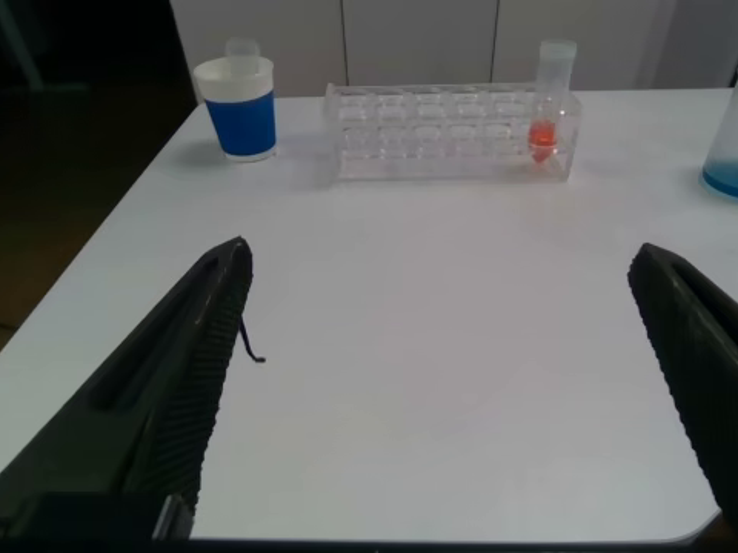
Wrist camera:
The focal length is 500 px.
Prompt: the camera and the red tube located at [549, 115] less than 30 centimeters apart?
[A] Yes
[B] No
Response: B

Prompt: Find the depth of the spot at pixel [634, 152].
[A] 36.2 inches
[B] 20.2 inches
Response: B

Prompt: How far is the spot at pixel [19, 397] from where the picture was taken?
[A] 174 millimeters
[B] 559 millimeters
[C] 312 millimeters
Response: C

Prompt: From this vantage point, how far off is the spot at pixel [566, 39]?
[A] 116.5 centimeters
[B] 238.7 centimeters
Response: A

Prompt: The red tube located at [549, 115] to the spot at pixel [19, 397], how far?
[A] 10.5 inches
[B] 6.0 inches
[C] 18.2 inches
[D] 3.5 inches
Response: C

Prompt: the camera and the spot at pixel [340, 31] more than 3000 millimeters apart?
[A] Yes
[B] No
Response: B

